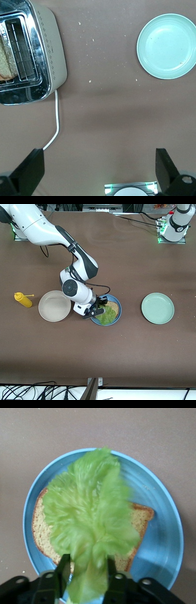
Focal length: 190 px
Q: The toaster @ [47, 44] is how far from the camera, in mm? Answer in JSON.
A: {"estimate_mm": 451}
Q: quick check: the toaster @ [47, 44] left or right of the tool tip
Answer in JSON.
A: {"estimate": "left"}
Q: vertical offset, wrist-cam image, gripper line to the toaster @ [47, 44]
(in mm) Answer in JSON. Use signs: + is up.
A: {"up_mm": 122}
